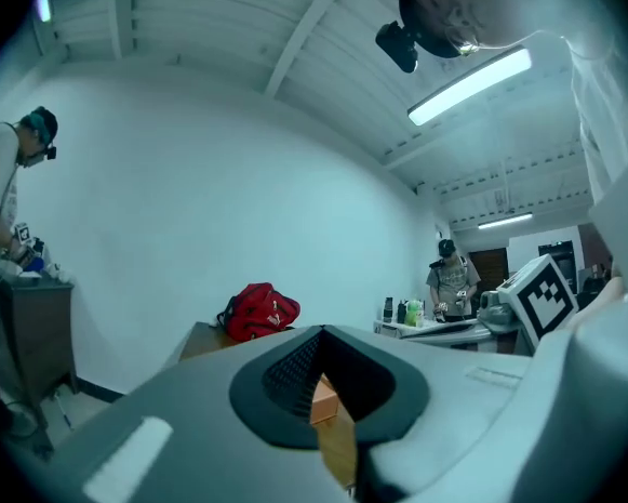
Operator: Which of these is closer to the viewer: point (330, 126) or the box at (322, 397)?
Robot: the box at (322, 397)
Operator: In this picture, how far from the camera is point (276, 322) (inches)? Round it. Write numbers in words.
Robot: thirty inches
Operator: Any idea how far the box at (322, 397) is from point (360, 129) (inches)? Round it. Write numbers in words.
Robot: eighty-eight inches
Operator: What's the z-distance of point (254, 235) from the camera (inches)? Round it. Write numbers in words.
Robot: forty inches
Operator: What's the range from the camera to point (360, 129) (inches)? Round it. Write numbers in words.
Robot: sixty-two inches
